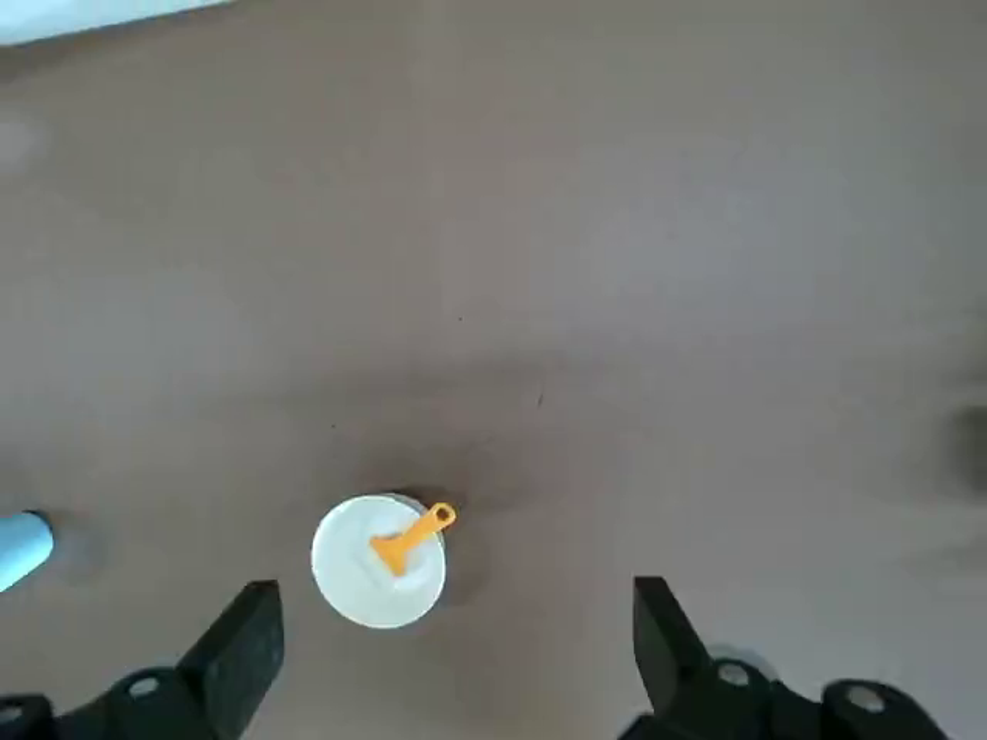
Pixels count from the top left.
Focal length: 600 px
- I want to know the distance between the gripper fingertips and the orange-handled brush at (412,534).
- About 0.370 m
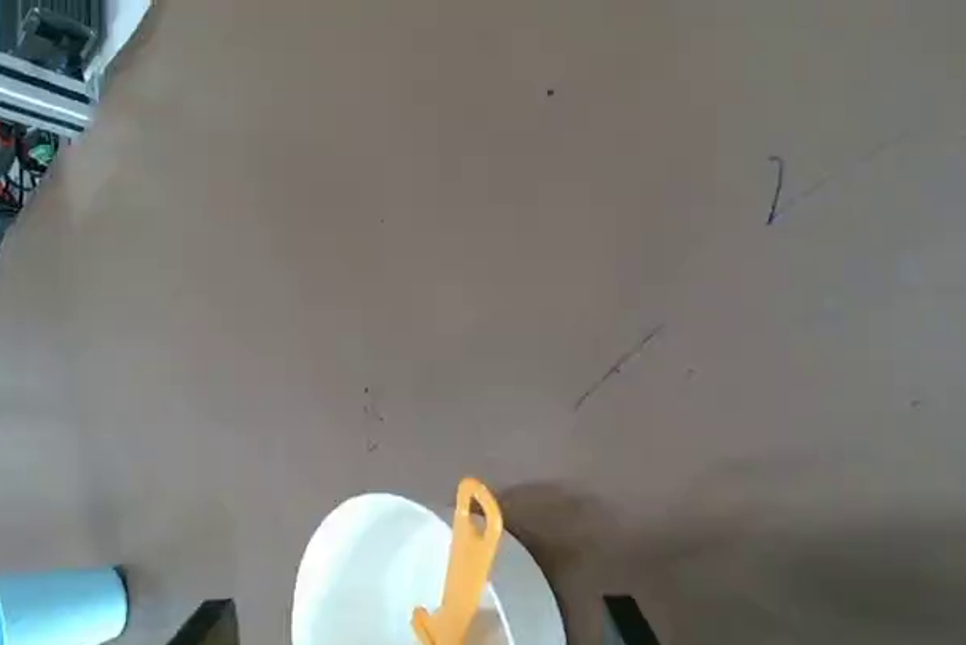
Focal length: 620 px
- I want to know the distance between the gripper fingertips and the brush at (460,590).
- About 0.049 m
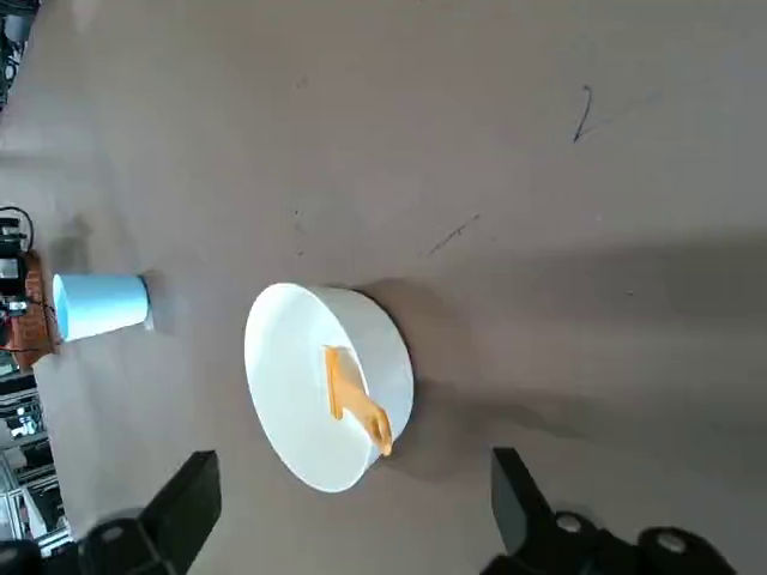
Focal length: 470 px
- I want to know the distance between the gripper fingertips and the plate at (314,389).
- About 0.157 m
